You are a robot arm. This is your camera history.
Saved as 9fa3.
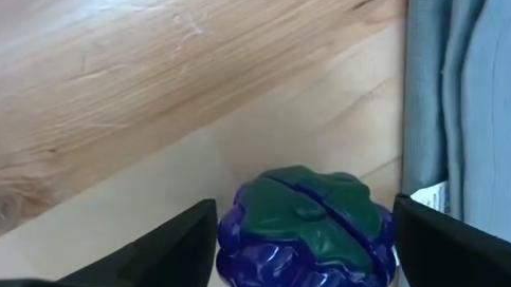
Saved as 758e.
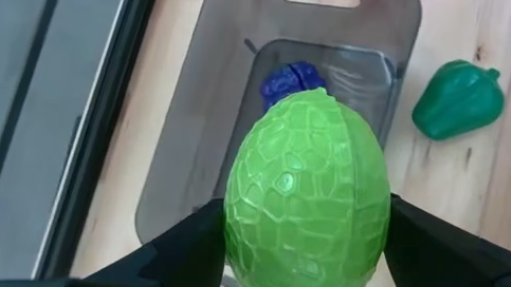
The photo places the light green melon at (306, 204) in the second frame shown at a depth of 3.1 inches.
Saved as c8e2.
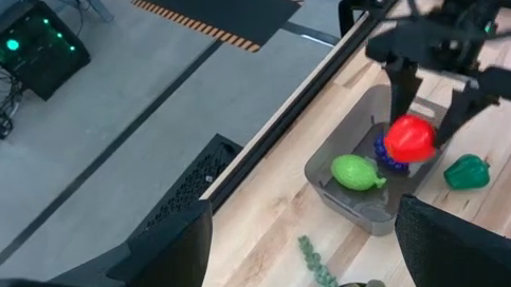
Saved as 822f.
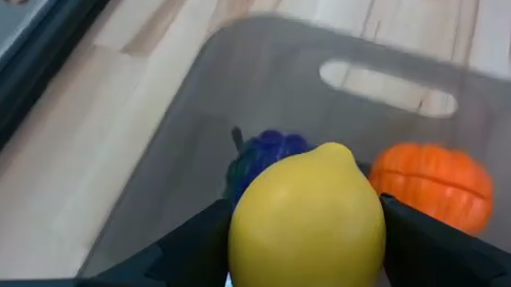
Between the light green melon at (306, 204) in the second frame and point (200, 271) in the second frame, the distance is 1.1 inches.
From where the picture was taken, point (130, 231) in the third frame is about 65.6 inches away.
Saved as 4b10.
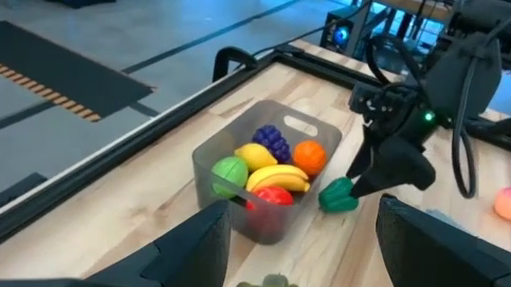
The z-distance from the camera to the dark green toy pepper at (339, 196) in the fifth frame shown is 18.2 inches.
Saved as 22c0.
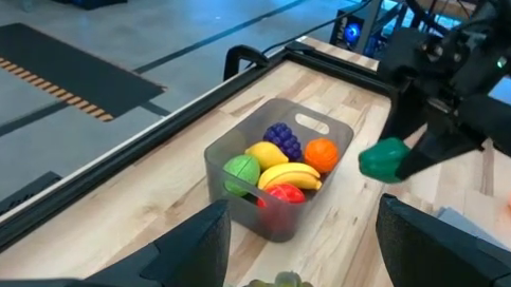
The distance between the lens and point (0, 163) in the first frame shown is 3.9 inches.
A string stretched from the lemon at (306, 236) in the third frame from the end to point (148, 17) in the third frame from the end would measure 8.3 inches.
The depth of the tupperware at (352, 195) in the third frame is 20.4 inches.
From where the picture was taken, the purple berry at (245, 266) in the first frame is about 3.3 inches away.
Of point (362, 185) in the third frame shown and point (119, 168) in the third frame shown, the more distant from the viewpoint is point (119, 168) in the third frame shown.
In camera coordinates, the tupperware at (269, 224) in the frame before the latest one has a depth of 15.2 inches.
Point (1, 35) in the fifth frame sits 102.5 inches from the camera.
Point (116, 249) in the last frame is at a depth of 15.2 inches.
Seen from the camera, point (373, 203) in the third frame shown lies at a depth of 19.7 inches.
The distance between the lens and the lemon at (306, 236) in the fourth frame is 3.2 inches.
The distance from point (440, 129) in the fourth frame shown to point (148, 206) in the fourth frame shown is 6.8 inches.
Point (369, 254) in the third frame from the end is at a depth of 3.3 inches.
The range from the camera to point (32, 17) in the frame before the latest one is 114.9 inches.
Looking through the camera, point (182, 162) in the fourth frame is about 7.6 inches away.
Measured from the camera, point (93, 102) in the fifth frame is 82.3 inches away.
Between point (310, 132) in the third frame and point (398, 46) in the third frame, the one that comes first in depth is point (398, 46) in the third frame.
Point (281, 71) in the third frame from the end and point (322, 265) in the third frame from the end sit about 6.2 inches from each other.
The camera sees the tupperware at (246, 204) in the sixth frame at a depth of 15.8 inches.
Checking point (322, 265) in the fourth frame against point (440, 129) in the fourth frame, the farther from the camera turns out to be point (440, 129) in the fourth frame.
